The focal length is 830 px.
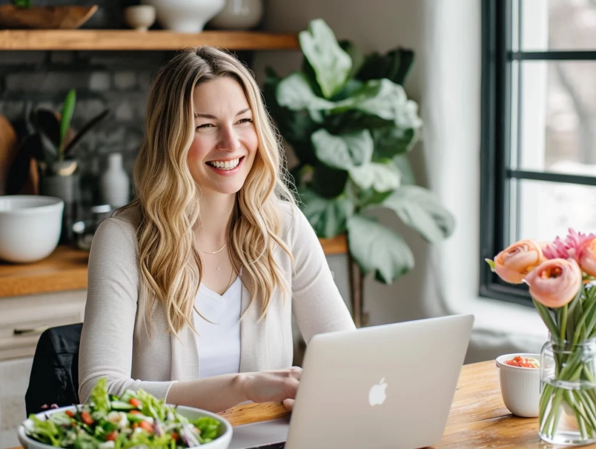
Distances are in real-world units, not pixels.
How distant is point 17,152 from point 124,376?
180 centimetres

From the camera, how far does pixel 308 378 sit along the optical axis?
1268 mm

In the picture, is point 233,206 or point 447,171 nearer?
point 233,206

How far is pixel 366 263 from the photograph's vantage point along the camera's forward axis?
2.91 metres

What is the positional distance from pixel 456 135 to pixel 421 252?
1.52ft

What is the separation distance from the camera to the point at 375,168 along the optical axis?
2.94 m

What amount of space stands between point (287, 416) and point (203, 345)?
1.28 ft

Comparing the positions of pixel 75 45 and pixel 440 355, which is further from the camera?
pixel 75 45

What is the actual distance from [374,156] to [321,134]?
0.29 meters

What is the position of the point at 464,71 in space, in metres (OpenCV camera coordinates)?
(0.62, -0.57, 3.07)

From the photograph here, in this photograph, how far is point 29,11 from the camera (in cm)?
298

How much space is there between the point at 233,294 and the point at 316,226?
97 centimetres

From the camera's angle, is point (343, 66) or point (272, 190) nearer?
point (272, 190)

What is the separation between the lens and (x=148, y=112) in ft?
6.43

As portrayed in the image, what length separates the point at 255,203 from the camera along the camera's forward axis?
6.71 feet

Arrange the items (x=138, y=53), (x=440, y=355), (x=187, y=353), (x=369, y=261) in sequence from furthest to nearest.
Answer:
(x=138, y=53) > (x=369, y=261) > (x=187, y=353) > (x=440, y=355)

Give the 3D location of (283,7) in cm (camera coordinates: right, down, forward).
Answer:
(-7, -96, 369)

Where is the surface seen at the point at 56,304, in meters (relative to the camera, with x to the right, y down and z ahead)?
(-0.82, 0.27, 2.81)

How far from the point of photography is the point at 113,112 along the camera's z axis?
353 cm

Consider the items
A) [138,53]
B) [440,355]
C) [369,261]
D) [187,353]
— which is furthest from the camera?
[138,53]

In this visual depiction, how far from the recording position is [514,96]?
306 centimetres

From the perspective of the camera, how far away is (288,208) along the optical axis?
213 cm

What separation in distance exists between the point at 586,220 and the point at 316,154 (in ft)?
3.26
